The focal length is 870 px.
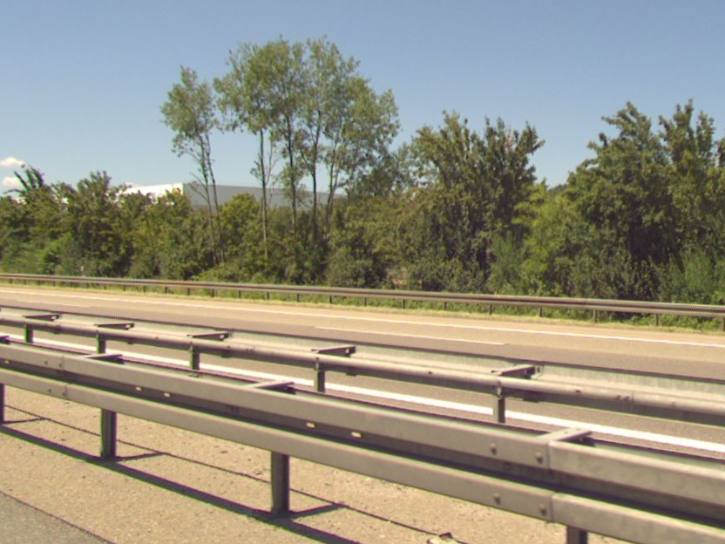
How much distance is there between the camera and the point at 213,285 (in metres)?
39.2

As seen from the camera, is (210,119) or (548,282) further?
(210,119)

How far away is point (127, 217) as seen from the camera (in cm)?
5306

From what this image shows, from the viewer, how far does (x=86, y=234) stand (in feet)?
176

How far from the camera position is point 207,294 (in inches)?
1679

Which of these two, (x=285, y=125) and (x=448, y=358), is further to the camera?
(x=285, y=125)

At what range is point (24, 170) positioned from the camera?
63.6 m

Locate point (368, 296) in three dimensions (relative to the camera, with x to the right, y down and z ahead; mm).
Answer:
(252, 882, 31878)

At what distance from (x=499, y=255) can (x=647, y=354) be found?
15373mm

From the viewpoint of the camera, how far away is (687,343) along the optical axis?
18.6 meters

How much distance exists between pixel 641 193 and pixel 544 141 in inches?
267

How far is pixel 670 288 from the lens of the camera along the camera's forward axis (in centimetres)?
2623

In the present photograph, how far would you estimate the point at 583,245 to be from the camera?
28.5 metres

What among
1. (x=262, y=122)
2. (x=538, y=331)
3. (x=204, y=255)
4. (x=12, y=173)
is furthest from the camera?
(x=12, y=173)

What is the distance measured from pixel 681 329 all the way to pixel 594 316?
4870 mm

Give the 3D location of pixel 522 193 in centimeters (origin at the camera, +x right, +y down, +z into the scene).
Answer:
(593, -280, 3168)

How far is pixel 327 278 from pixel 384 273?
2697mm

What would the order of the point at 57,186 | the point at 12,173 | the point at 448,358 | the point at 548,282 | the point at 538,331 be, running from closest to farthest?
1. the point at 448,358
2. the point at 538,331
3. the point at 548,282
4. the point at 57,186
5. the point at 12,173

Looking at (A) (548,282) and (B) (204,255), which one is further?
(B) (204,255)

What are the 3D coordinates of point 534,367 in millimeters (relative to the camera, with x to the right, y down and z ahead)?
(2631, 1416, 13118)

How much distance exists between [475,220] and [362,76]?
1277 centimetres

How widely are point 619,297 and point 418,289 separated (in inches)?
377

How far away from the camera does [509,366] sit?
13207 millimetres
